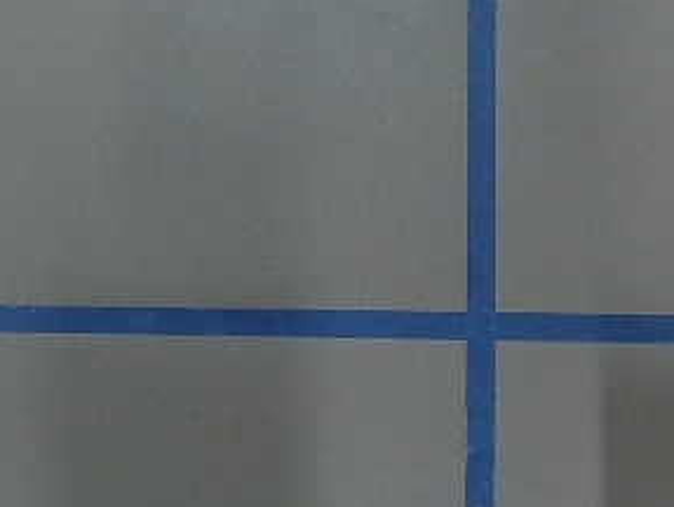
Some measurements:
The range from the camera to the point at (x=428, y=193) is 39.4 centimeters.
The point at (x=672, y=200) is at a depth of 39.2 centimeters.
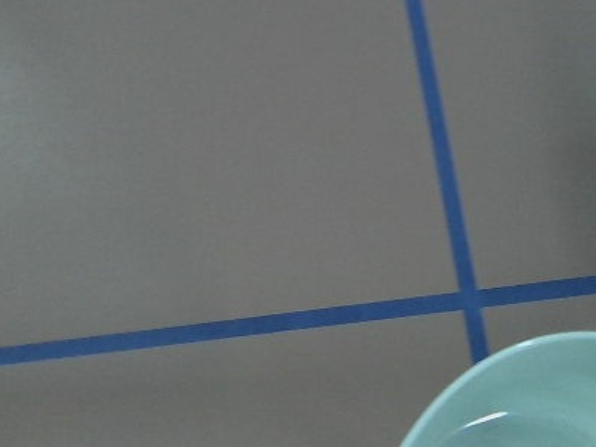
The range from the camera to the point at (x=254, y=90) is 39.9 centimeters.
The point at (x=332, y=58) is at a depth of 39.8 centimeters.
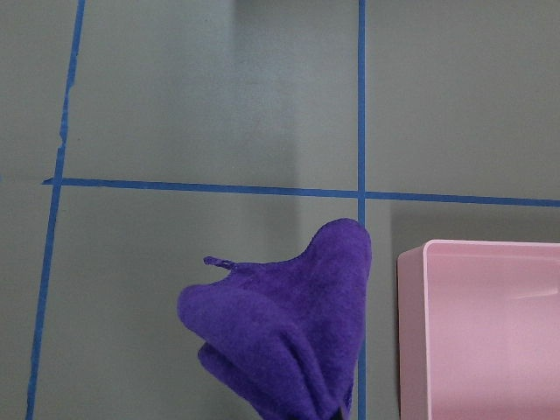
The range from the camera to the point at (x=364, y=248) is 30.0 centimeters.
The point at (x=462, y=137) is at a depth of 58.7 centimeters.
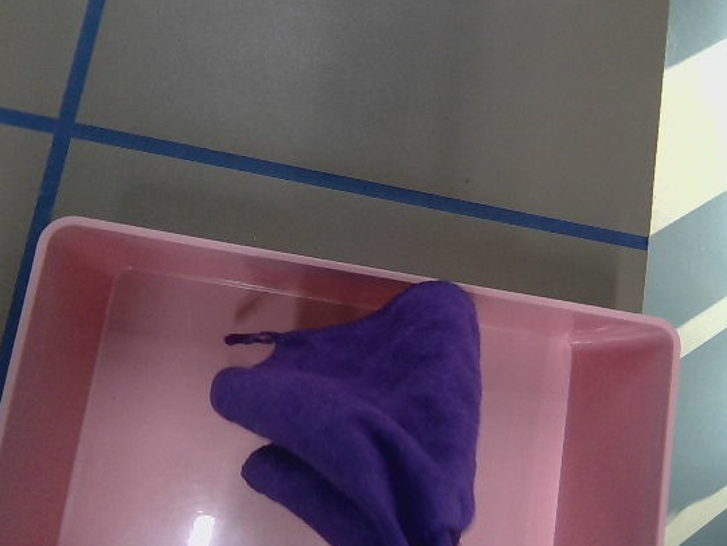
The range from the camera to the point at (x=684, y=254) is 128.8 centimeters.
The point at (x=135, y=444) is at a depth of 37.5 centimeters.
